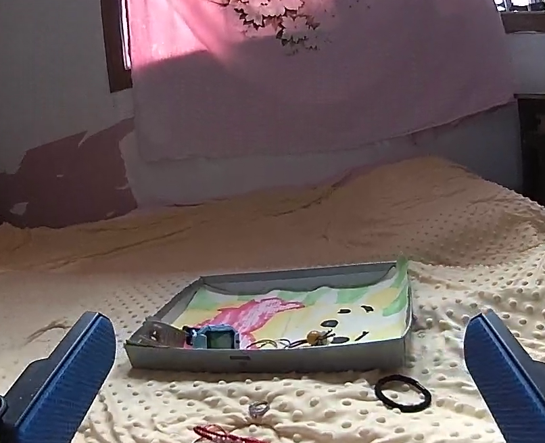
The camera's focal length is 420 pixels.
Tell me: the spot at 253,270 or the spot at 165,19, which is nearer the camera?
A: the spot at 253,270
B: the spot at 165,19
A: the spot at 253,270
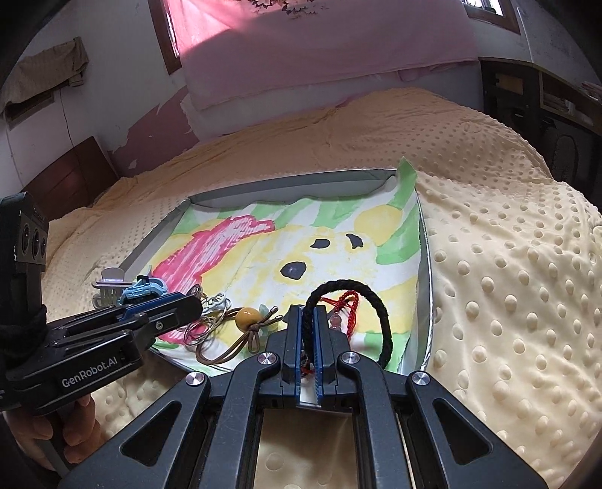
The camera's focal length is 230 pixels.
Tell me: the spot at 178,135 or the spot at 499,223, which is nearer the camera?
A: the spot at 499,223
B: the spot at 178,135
A: the spot at 499,223
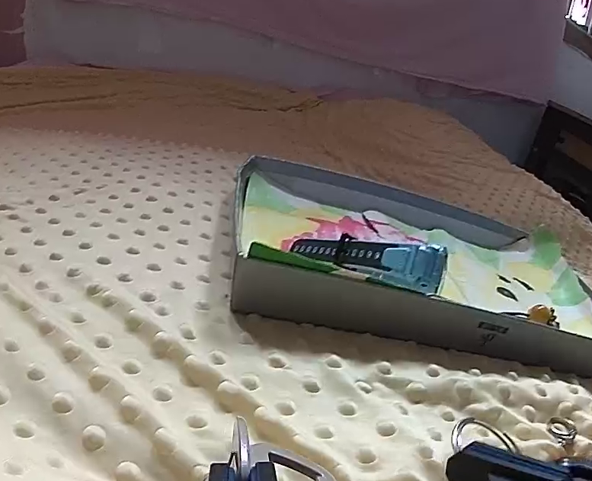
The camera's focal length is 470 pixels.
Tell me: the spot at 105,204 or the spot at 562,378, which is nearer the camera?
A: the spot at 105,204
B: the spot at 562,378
B: the spot at 562,378
